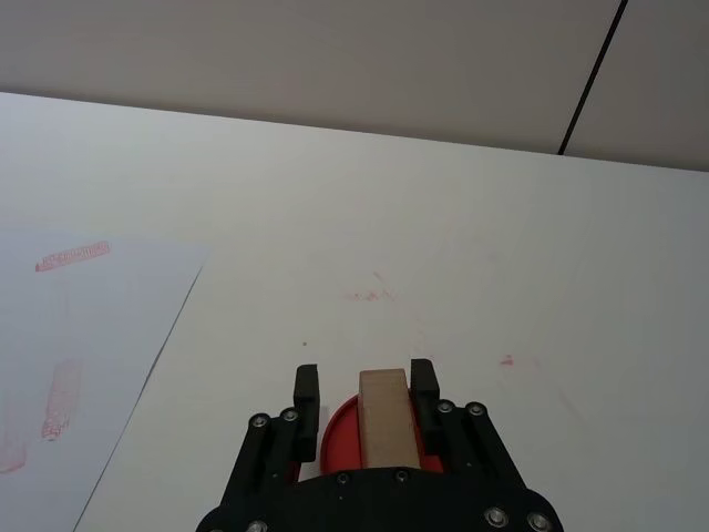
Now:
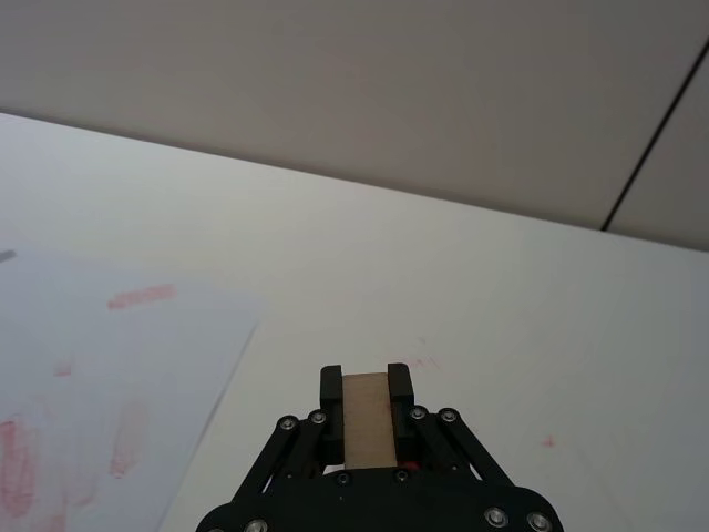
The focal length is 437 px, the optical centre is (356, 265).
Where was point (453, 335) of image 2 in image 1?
[408, 267]
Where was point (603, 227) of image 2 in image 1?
[559, 151]
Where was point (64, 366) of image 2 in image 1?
out of view
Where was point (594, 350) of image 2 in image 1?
[552, 270]
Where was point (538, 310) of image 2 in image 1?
[495, 236]
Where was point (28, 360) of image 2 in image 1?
out of view
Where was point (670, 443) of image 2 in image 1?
[630, 351]
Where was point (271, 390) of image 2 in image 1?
[217, 337]
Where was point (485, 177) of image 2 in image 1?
[436, 111]
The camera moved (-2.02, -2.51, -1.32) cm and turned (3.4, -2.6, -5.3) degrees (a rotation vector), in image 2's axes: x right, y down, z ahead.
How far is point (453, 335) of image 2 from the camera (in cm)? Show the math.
Match in image 1: (408, 267)
Lens distortion: small
Corrected for the turn = (408, 267) rotated by (-3.4, 2.6, 5.3) degrees = (427, 299)
Shift in y = 299 - 335 = -36 px
Pixels from centre = 299 - 265 = 34 px
Depth = (focal length * move down - pixels from centre * move ahead) / shift = (437 * (-2.51) - 34 * (-1.32)) / (-36) = (-1096.87 - (-44.88)) / (-36) = -1051.99 / (-36) = 29.2 cm
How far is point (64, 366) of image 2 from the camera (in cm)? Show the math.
Match in image 1: out of view, so can't triangulate
Depth: about 24.7 cm
